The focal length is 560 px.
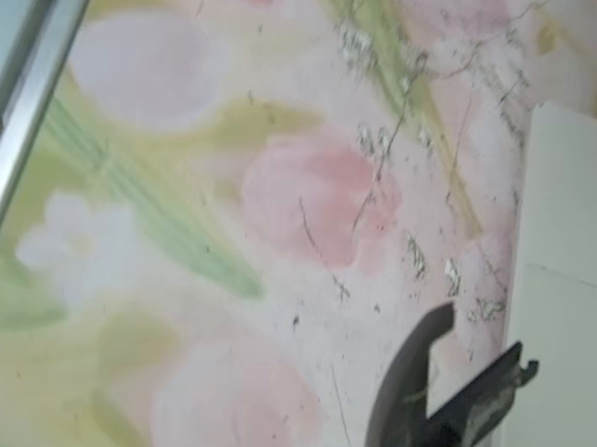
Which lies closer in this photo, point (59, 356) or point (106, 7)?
point (59, 356)

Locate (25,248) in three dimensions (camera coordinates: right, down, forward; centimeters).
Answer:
(-10.6, 0.8, 23.9)

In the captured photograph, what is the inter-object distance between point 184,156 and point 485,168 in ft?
0.475

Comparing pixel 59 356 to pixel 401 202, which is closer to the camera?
pixel 59 356

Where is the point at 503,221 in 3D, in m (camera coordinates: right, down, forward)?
(0.102, -0.001, 0.266)

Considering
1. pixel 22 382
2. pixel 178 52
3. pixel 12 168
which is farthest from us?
pixel 178 52

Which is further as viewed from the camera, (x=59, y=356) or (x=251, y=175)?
(x=251, y=175)

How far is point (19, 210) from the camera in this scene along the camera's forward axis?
242 millimetres

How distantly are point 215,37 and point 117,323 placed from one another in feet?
0.428

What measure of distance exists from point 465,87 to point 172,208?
158mm

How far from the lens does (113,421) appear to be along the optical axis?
0.225m

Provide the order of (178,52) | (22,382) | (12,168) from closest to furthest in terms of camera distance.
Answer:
(22,382) < (12,168) < (178,52)

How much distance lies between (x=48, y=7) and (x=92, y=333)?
0.461 ft

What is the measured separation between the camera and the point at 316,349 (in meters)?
0.240

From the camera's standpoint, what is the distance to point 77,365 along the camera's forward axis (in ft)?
0.752

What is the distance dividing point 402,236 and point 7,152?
6.76 inches

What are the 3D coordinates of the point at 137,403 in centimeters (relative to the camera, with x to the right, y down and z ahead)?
(-5.9, 6.3, 22.8)

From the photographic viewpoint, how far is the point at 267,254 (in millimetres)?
249

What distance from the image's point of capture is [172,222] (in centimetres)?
24.8

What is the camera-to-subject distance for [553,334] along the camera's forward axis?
0.245 metres

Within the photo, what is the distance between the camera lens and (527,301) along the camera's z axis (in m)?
0.248

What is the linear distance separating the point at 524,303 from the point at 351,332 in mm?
81

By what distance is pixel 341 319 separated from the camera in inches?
9.64
